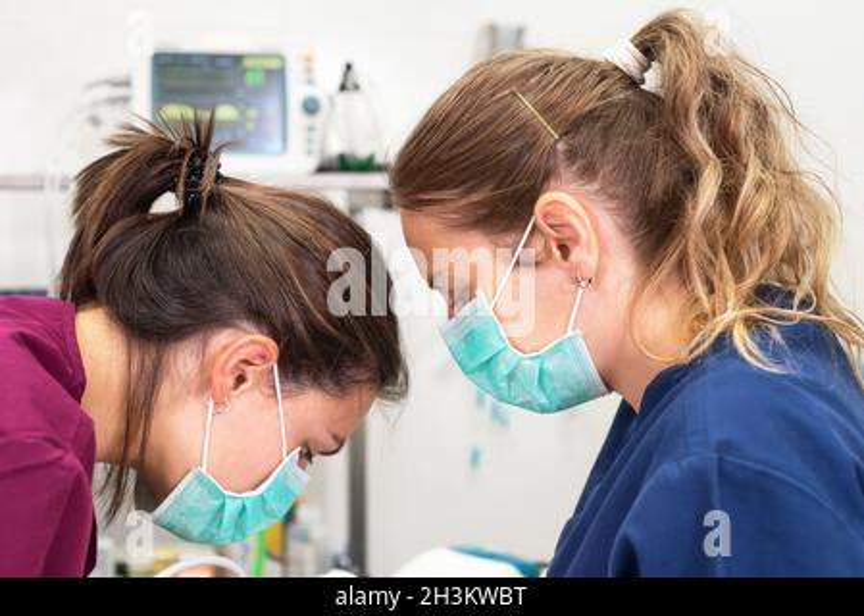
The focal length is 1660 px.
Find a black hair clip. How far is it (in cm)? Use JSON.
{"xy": [193, 185], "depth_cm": 128.7}
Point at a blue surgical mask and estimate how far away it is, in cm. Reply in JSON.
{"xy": [516, 366], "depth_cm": 129.4}
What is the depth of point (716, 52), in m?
1.273
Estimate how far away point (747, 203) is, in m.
1.209
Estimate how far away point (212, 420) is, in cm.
129.2
